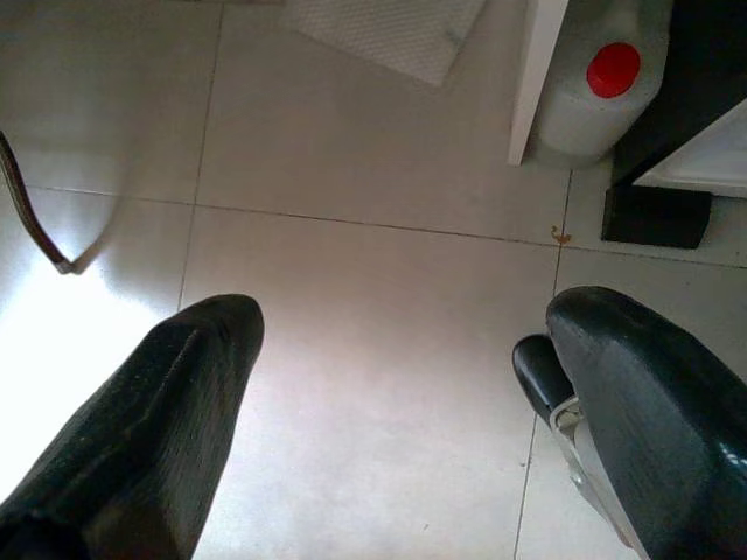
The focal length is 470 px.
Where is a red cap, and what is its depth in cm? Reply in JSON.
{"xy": [608, 82], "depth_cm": 41.4}
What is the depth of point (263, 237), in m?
0.68
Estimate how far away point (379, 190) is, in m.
0.65
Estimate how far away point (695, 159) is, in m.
0.50
